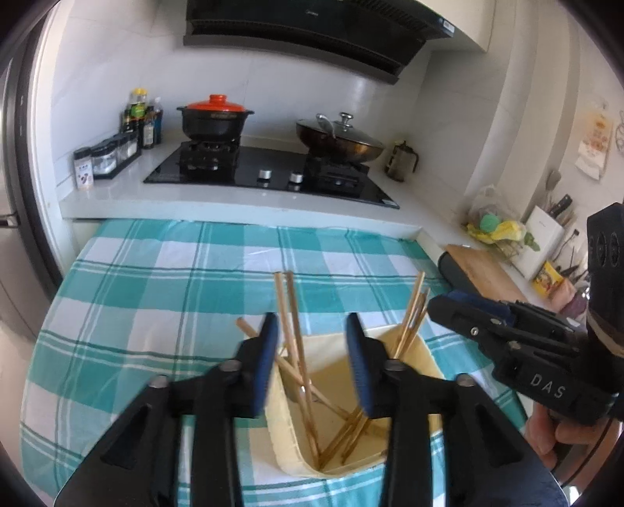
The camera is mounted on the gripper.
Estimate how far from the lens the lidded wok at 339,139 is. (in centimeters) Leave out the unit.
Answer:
62
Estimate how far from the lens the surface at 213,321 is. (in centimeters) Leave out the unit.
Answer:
33
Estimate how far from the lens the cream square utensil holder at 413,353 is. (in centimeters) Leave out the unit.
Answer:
23
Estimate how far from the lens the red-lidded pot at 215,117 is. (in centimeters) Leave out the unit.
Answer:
56
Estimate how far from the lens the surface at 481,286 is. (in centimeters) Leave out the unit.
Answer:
45
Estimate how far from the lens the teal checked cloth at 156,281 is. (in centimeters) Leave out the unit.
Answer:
35
